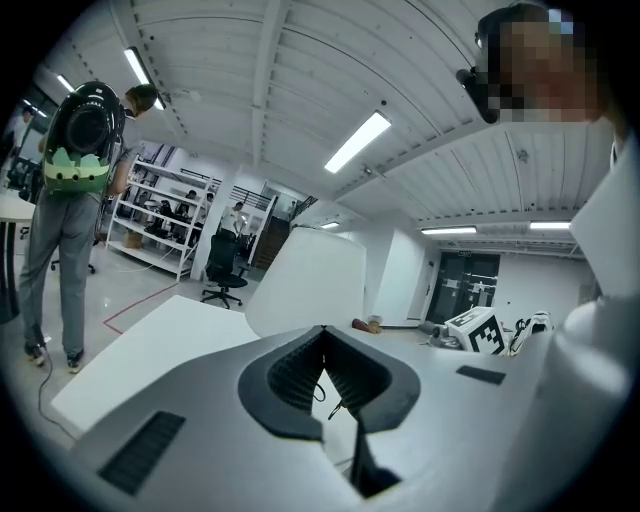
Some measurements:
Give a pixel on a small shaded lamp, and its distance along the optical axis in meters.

Not visible

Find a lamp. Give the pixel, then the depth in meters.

<307, 285>, 0.21 meters

